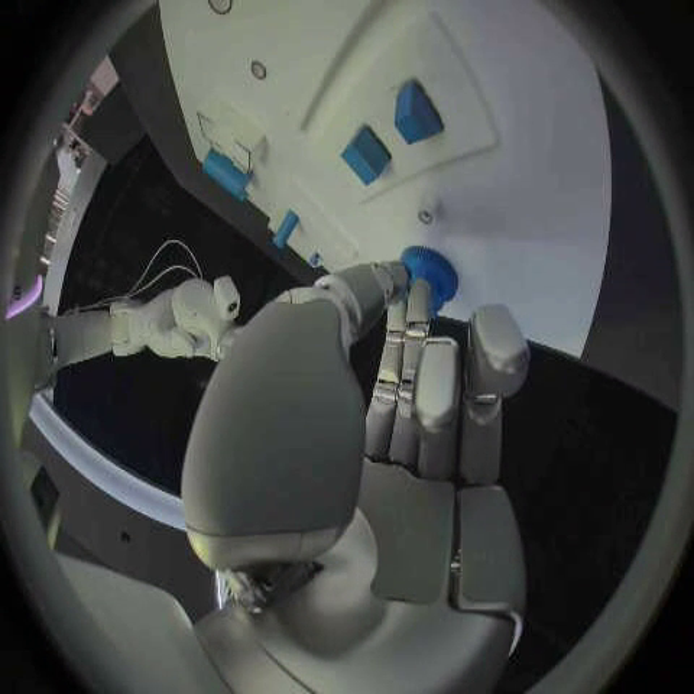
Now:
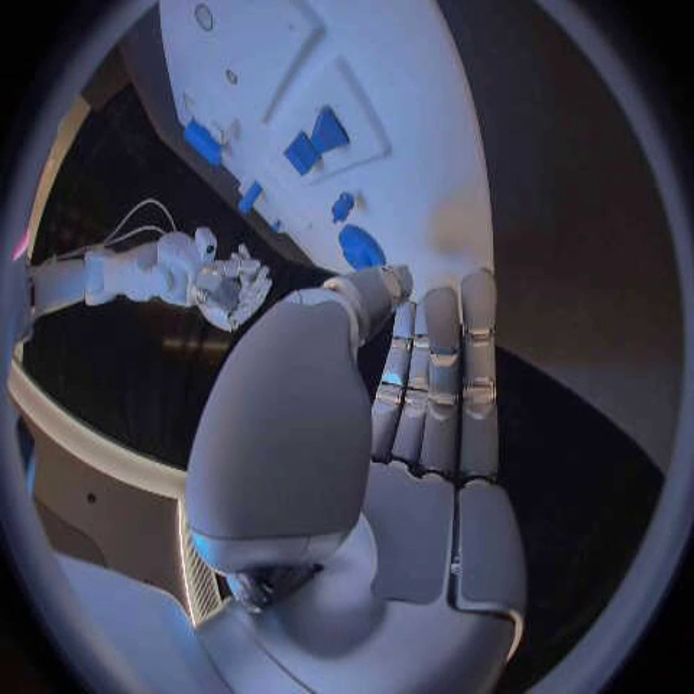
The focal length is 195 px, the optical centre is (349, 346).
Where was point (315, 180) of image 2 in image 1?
[380, 191]
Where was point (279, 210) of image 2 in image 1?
[318, 241]
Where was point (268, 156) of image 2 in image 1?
[307, 175]
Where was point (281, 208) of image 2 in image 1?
[320, 239]
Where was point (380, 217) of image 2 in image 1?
[466, 233]
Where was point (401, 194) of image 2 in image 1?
[504, 200]
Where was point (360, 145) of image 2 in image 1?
[458, 133]
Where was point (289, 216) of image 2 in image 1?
[330, 246]
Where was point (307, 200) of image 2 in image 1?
[358, 223]
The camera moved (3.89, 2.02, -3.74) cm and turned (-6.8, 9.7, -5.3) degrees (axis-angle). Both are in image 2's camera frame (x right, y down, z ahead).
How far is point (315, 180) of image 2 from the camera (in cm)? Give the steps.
Match in image 1: (380, 191)
Lens distortion: too large to triangulate
Depth ≈ 15.4 cm
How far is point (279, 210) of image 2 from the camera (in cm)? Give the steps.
Match in image 1: (318, 241)
Lens distortion: too large to triangulate
Depth ≈ 27.1 cm
